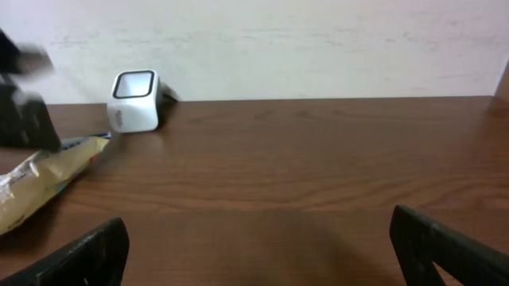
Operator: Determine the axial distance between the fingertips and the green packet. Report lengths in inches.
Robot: That'd be 7.5 in.
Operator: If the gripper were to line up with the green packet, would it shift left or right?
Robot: For the green packet, it's left.
